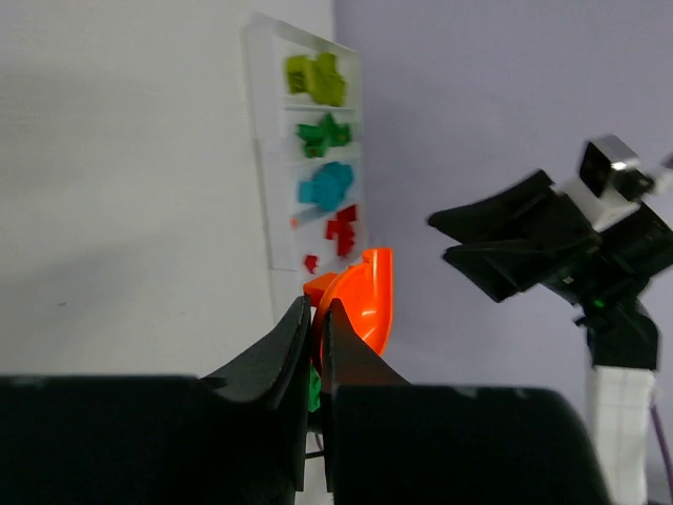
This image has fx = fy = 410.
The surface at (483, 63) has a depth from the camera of 26.2 inches.
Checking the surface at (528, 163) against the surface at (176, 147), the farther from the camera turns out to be the surface at (528, 163).
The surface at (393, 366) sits 35.9 inches from the camera.
